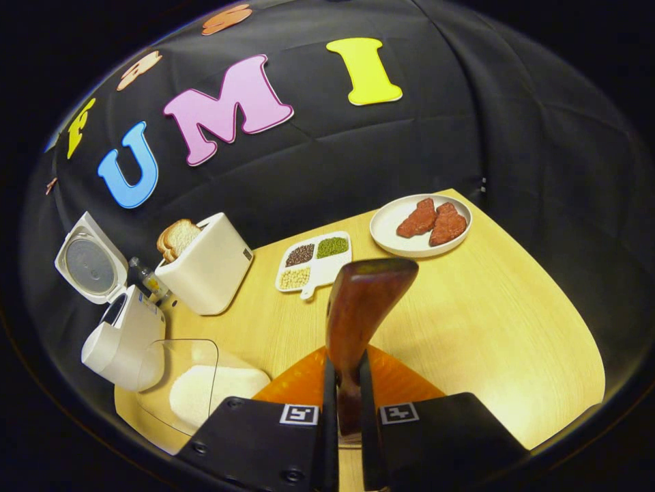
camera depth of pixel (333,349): 10.2 cm
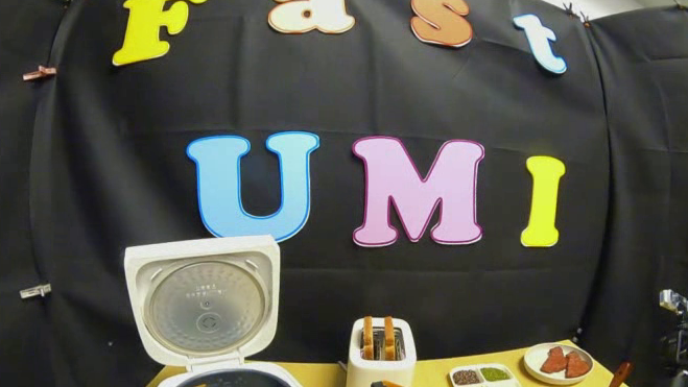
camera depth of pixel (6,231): 52.9 cm
